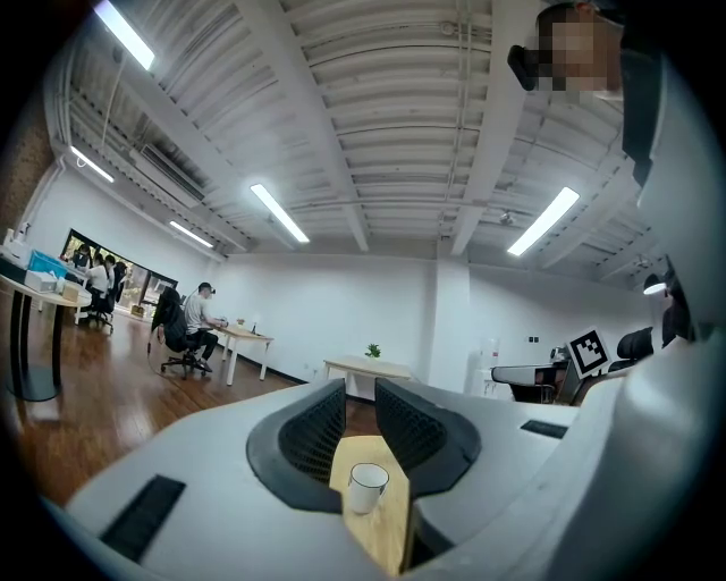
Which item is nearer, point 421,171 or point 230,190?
point 421,171

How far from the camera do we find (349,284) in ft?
10.051

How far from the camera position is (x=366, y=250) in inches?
121.22

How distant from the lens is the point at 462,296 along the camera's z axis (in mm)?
2421

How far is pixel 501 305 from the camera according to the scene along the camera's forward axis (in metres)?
2.397

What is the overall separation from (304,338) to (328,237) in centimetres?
203.2

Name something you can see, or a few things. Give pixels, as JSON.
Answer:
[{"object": "cup", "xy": [366, 487]}]

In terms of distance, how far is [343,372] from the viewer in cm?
266.4

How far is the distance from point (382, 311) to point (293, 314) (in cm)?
169.7

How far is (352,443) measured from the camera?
47.3 cm

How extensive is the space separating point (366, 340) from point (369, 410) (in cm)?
107.1

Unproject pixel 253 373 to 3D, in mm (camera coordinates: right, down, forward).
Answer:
(-1925, 1483, 2564)

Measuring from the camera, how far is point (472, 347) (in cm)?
234.5

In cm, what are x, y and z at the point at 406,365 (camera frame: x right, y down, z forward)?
(68.4, 118.5, 250.8)

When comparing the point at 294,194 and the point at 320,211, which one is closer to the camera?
the point at 294,194

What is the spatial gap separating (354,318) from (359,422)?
1576 mm

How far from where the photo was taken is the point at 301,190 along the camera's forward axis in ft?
7.349

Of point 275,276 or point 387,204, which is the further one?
point 275,276
